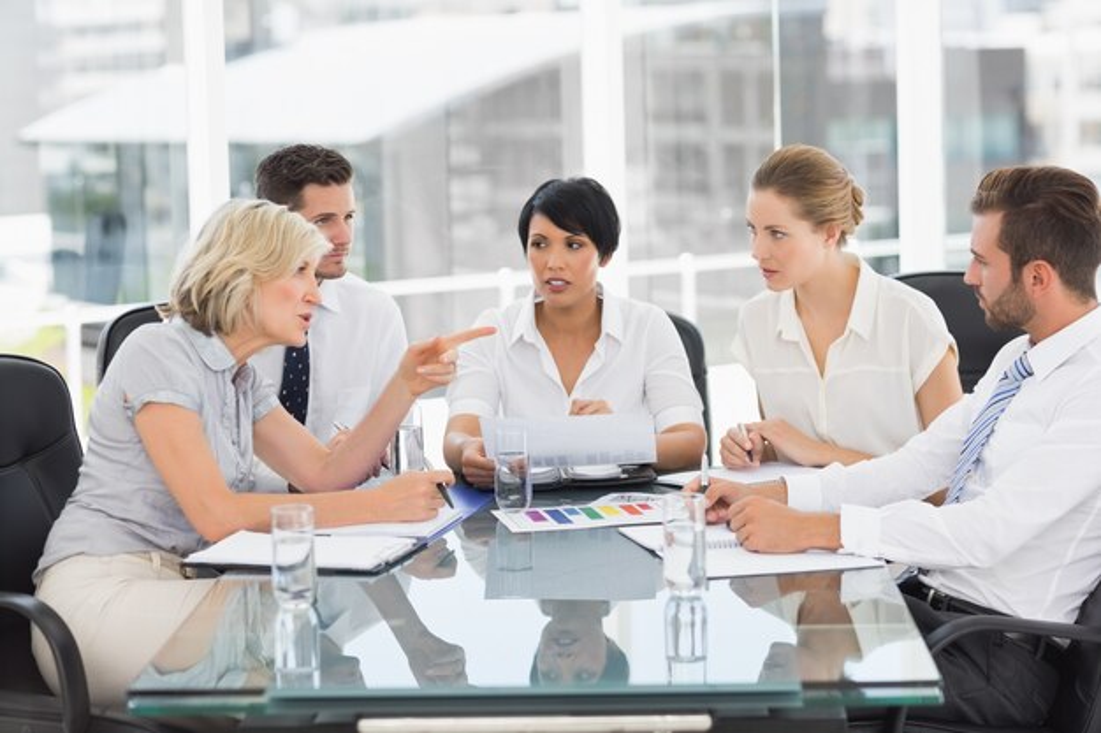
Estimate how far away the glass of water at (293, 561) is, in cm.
213.5
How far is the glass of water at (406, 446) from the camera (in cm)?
319.9
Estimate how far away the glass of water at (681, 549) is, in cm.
220.5
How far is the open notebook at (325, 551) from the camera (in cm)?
249.0
